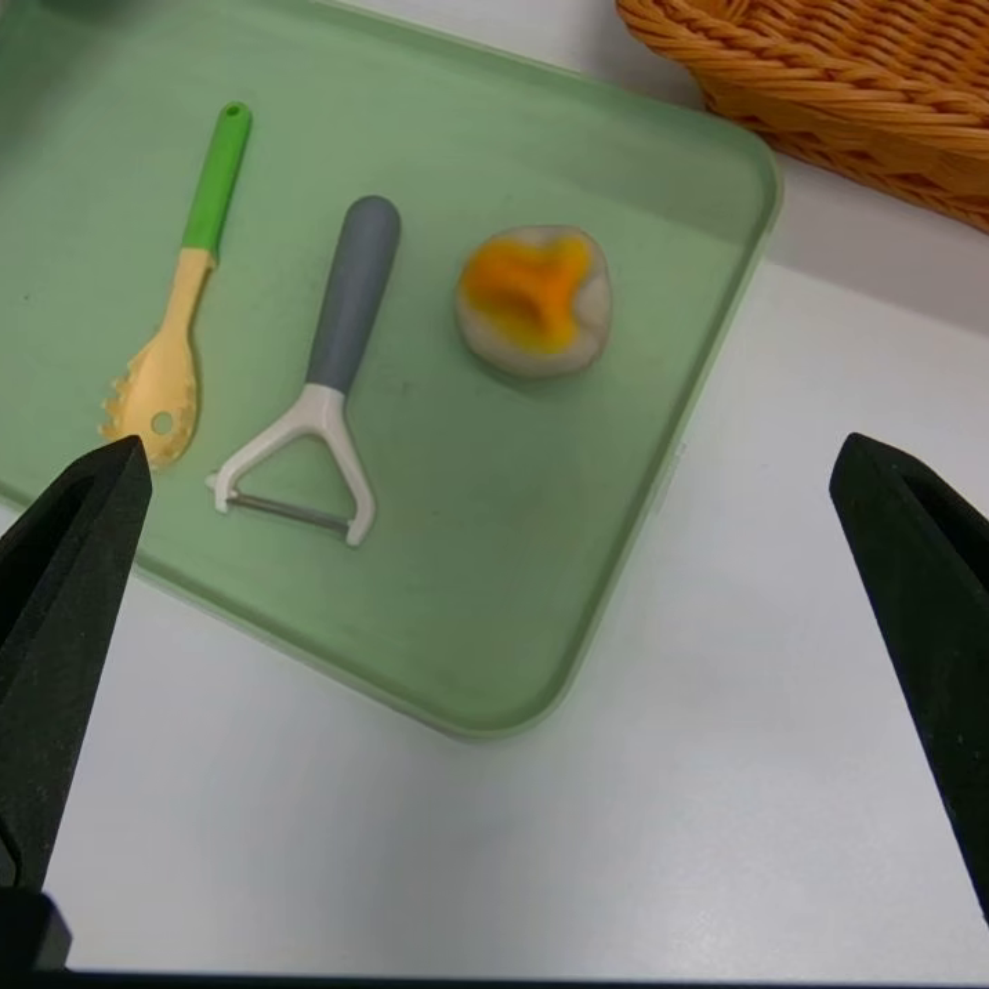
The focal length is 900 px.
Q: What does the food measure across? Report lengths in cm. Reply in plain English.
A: Maybe 5.8 cm.
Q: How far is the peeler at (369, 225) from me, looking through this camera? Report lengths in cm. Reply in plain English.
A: It's 36.6 cm away.
